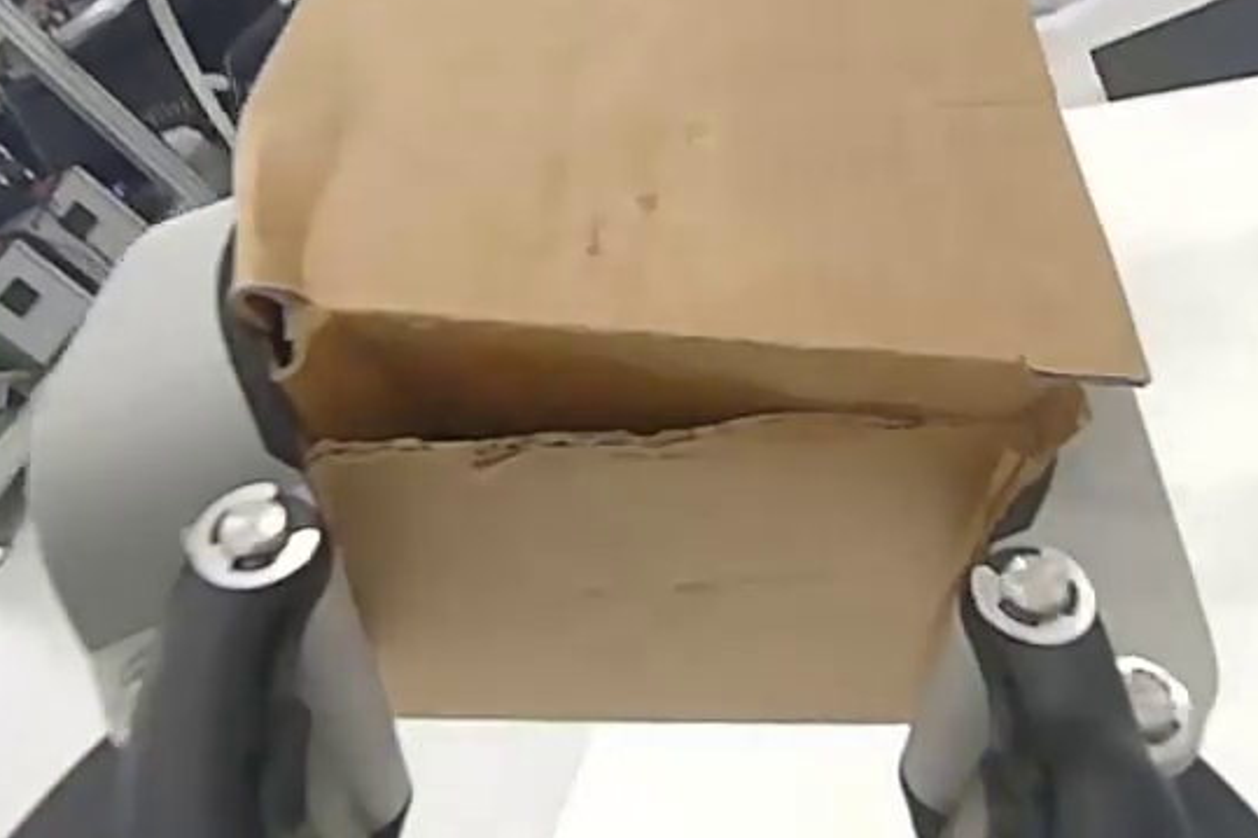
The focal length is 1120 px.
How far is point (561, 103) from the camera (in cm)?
11.3
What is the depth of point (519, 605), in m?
0.117
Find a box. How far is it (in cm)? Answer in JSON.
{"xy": [678, 276], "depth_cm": 9.9}
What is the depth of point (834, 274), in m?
0.100
